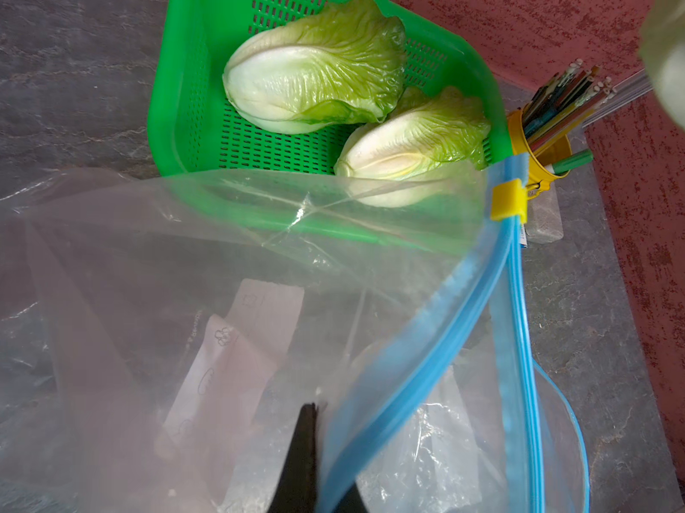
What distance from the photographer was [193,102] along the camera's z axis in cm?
25.1

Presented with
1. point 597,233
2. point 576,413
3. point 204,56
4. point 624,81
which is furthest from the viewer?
point 624,81

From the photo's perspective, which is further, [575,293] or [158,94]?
[575,293]

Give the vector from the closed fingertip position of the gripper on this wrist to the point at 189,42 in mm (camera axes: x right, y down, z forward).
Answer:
(-117, -215, 130)

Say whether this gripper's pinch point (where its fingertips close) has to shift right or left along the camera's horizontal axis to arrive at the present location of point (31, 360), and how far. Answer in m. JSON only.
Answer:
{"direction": "left", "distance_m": 0.229}

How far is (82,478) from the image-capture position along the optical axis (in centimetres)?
19.9

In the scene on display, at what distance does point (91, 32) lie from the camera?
10.53 inches

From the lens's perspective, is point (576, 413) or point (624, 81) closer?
point (576, 413)

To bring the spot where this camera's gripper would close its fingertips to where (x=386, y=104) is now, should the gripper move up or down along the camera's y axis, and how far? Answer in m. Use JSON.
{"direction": "up", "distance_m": 0.192}

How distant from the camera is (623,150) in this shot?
2.289 ft

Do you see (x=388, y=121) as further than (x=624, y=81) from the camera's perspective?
No

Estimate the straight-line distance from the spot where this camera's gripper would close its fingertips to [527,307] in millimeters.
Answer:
476

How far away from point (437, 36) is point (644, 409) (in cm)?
66.3

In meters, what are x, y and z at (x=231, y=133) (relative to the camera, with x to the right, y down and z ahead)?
(-0.123, -0.127, 0.306)

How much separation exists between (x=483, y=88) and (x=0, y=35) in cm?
51.1

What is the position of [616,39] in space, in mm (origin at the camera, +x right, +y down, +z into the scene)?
(492, -370, 569)

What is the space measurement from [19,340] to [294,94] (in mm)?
299

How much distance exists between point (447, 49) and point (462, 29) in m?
0.20

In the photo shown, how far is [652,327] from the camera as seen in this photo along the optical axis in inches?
25.17

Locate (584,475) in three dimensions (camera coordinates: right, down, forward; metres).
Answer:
(0.336, 0.288, 0.440)

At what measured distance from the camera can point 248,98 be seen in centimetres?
27.6

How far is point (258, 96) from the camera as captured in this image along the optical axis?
0.28m

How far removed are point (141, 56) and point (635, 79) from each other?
91.1cm

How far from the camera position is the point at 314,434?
7.9 centimetres

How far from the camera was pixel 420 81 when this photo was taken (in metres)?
0.41

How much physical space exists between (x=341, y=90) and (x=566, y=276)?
1.631 ft

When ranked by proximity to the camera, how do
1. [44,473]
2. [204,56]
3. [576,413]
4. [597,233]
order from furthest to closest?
[597,233] > [576,413] > [204,56] > [44,473]
